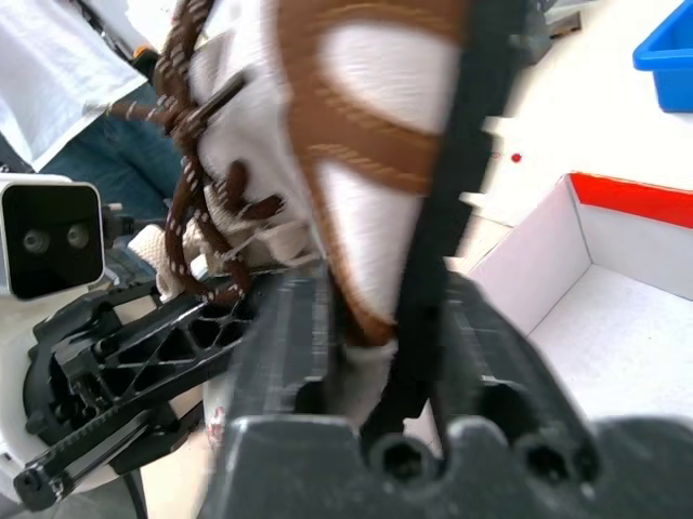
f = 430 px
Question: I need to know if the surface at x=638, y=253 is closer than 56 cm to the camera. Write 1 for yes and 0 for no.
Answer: 1

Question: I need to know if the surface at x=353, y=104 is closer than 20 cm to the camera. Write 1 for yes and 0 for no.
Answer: 1

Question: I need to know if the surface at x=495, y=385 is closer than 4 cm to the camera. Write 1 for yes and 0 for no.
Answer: 0

